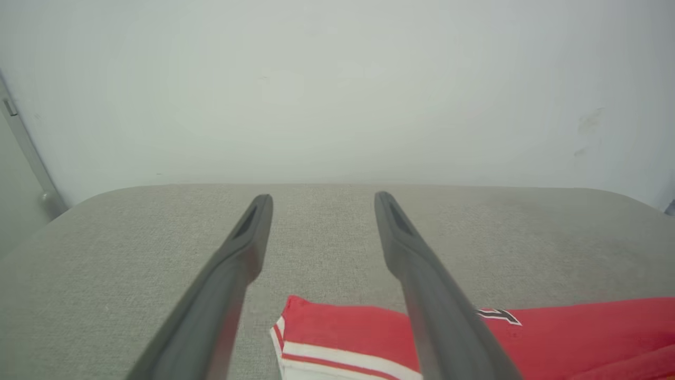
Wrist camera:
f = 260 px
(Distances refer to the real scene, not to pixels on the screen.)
Give an estimate of the distance between pixel <473, 173> and pixel <304, 231>. A rough figure will do. Say it as you would aloud.
Fifty-five centimetres.
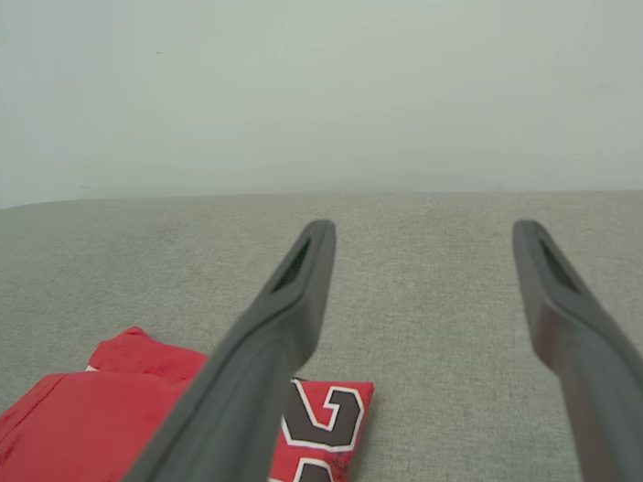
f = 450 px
Give an estimate of the distance between pixel <632, 154> and pixel <196, 284>. A rough figure will do. Say it as you would aloud.
Fifty-nine centimetres.
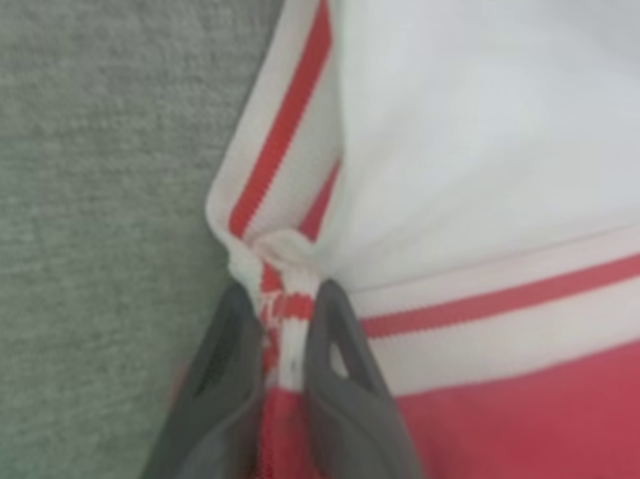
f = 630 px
Give an estimate of the distance between pixel <630, 325> and pixel <186, 303>. A rough figure will do. Say it as you would aloud.
Eight centimetres.
